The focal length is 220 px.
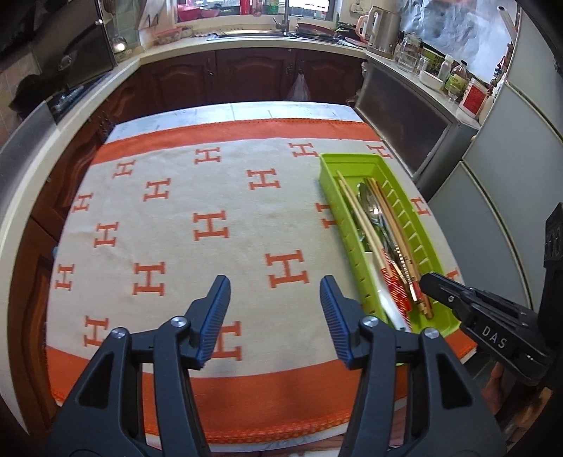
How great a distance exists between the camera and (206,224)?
281 mm

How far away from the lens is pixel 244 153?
1.206ft

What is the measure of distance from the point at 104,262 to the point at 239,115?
1.328 ft

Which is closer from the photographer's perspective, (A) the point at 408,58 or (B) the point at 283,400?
(B) the point at 283,400

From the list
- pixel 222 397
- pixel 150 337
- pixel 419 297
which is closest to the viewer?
pixel 150 337

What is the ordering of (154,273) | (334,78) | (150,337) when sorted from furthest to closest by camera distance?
1. (334,78)
2. (154,273)
3. (150,337)

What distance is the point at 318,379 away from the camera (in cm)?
18.2

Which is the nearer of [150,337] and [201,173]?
[150,337]

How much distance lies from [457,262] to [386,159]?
1.574 feet

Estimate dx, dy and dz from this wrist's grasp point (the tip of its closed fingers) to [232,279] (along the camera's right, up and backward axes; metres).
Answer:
(-0.050, -0.033, -0.112)

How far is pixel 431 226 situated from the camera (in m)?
0.307

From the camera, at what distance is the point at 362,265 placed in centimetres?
22.6

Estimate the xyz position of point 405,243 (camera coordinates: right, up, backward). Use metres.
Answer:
(0.180, -0.032, -0.262)

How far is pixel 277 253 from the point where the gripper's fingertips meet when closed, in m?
0.135

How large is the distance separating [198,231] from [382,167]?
0.304 meters

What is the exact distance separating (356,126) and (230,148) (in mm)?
305

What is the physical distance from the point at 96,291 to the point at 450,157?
0.966m

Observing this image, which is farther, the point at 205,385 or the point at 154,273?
the point at 154,273

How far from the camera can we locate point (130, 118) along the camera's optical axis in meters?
0.649

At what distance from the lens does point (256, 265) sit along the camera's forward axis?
25.5 centimetres

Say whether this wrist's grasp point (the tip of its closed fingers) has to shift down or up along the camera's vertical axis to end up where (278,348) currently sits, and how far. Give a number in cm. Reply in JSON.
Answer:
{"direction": "down", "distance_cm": 10.1}

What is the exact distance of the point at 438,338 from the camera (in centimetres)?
5.4

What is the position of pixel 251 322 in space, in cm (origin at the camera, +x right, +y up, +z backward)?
(-2.6, -11.0, -21.6)

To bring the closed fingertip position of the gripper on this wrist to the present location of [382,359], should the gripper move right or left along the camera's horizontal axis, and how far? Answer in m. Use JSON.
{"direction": "right", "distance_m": 0.035}

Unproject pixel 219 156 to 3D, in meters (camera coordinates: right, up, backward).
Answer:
(-0.099, 0.112, -0.359)

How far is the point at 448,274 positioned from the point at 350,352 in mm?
318

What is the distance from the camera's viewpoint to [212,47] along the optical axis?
2.204ft
